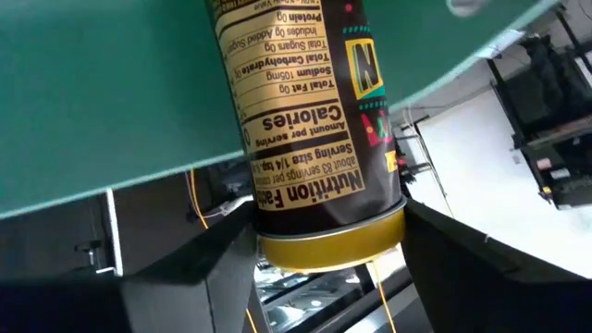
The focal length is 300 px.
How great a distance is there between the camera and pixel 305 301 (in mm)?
3525

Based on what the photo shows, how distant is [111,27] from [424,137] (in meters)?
4.81

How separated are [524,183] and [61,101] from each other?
180.23 inches

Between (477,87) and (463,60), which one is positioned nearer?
(463,60)

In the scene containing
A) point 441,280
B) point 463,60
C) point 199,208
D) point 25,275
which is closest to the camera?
point 441,280

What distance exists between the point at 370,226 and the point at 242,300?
0.04 metres

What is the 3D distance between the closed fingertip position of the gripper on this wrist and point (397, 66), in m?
0.07

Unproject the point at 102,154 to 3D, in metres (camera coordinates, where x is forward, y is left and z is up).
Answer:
(0.117, 0.075, 0.005)

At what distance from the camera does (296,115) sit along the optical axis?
3.42 inches

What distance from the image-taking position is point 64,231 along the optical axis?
1.686 ft

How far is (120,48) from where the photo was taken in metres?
0.12

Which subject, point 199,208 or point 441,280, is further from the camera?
point 199,208

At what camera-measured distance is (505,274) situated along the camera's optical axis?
0.06 meters

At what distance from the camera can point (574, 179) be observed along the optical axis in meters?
2.95

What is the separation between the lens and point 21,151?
0.11 meters

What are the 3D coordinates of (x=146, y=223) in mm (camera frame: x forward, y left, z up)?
(1890, 925, -353)

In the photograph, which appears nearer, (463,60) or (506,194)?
(463,60)

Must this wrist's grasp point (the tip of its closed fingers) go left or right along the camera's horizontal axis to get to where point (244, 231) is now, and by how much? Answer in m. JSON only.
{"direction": "left", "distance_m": 0.024}

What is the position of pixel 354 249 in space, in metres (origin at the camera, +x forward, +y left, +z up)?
(0.088, -0.018, -0.024)

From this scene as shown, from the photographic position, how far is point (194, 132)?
0.13 meters

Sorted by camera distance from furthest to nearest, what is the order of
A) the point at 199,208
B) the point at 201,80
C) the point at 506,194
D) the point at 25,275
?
the point at 506,194
the point at 199,208
the point at 25,275
the point at 201,80

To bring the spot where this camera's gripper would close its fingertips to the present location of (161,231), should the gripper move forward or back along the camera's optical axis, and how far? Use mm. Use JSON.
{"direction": "forward", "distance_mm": 1820}

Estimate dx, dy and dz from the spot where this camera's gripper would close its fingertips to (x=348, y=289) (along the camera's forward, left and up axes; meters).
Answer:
(3.771, -0.697, -1.553)

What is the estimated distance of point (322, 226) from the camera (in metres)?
0.09

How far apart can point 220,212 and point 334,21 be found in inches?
68.25

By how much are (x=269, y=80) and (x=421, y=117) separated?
15.923 ft

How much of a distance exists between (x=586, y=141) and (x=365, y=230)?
3.95 meters
